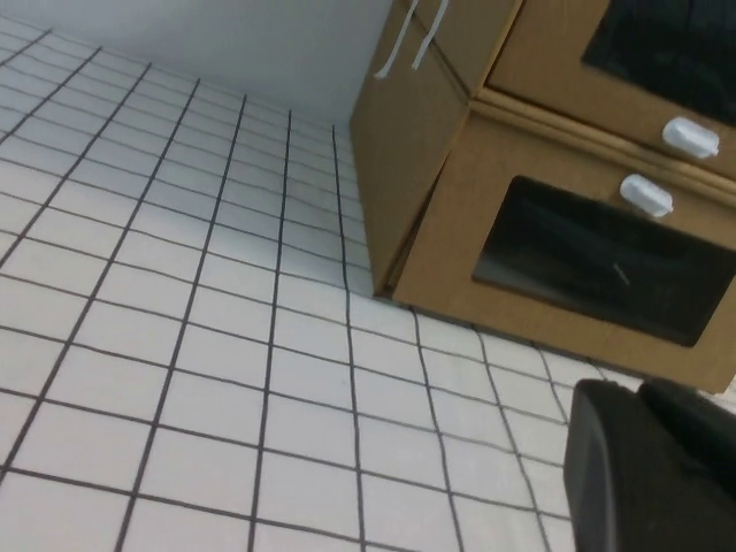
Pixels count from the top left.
I'd like the distance from the camera to the point at <672, 327>. -> 48.8 cm
In this picture, how far from the camera is the point at <206, 32>? -> 67.8 cm
how far away is the point at <376, 201> from the camera in this shot -> 53.6 cm
What's the as-the-crow-flies distance from the point at <206, 32> to the point at <83, 483>? -> 52.4 cm
Which of the two, the point at <372, 130> or the point at <83, 483>, is further from the camera? -> the point at <372, 130>
Need the farther of the point at <529, 528> and the point at <278, 66> from the camera. -> the point at <278, 66>
how far apart the point at <278, 66> and the point at <672, 327> -> 44.2 cm
